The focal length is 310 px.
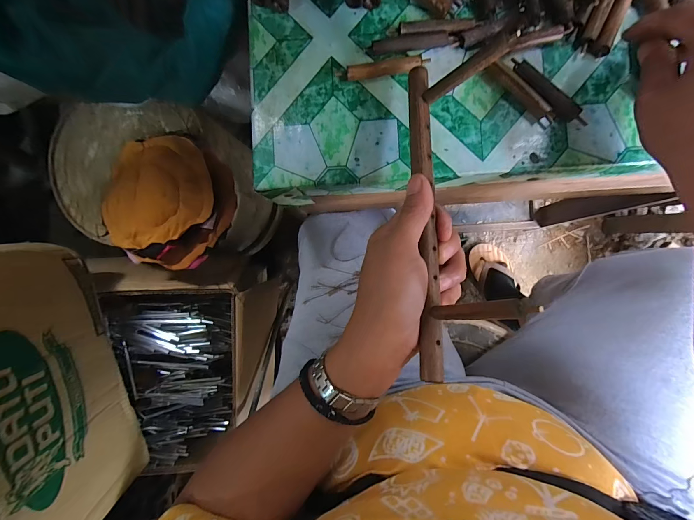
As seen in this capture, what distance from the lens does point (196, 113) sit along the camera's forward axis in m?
0.453

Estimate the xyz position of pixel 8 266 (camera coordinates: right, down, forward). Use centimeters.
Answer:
(-37.0, 0.7, 34.0)

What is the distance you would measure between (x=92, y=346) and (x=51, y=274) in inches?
4.21

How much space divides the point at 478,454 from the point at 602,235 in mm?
808

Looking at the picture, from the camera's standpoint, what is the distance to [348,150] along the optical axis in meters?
0.272

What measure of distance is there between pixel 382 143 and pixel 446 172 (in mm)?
60

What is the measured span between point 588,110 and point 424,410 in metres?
0.298

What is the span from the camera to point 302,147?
0.273 m

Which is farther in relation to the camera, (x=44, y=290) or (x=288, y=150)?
(x=44, y=290)

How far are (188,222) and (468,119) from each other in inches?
14.23

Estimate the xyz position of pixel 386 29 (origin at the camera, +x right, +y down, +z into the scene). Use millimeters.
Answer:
(34, -202, 273)

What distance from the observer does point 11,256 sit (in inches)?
13.82

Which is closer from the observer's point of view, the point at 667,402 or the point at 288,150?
the point at 288,150

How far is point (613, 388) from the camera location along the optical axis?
1.050ft

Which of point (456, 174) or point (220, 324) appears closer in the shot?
point (456, 174)

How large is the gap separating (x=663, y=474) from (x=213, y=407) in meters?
0.664

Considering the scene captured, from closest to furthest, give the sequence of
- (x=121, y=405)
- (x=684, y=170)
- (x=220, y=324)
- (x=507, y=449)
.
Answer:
(x=684, y=170) < (x=507, y=449) < (x=121, y=405) < (x=220, y=324)

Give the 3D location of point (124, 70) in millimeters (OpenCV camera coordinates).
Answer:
(-204, -175, 286)

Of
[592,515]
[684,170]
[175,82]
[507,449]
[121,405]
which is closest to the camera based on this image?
[684,170]

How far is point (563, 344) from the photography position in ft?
1.190

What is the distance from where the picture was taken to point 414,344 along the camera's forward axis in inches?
8.40

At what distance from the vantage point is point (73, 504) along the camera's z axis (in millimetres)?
357

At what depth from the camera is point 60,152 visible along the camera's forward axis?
46.6 cm
